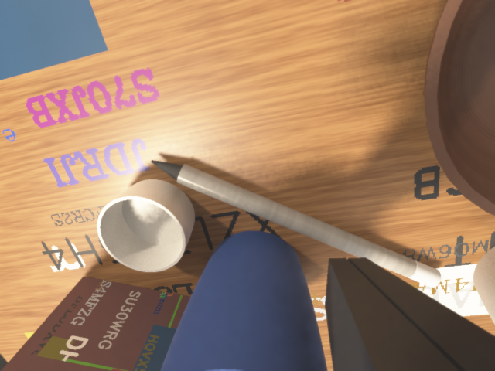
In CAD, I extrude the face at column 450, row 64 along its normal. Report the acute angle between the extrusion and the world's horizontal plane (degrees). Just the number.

48

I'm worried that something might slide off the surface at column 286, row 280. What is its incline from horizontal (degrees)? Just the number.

86

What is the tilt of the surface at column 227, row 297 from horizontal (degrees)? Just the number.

87

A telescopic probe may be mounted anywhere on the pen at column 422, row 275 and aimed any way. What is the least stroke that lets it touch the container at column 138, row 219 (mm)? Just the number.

4

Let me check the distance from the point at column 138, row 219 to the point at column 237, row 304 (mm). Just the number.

66

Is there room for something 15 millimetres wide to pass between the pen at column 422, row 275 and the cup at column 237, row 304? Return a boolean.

False

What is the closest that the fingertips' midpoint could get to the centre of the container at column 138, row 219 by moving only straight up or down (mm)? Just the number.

74

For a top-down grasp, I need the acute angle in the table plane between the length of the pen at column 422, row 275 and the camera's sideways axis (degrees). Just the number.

23

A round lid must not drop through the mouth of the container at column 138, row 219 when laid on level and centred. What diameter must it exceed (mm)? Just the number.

33

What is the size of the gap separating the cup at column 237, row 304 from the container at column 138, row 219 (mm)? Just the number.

11

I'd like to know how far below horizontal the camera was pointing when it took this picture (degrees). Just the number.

65

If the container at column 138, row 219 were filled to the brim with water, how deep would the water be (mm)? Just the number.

16

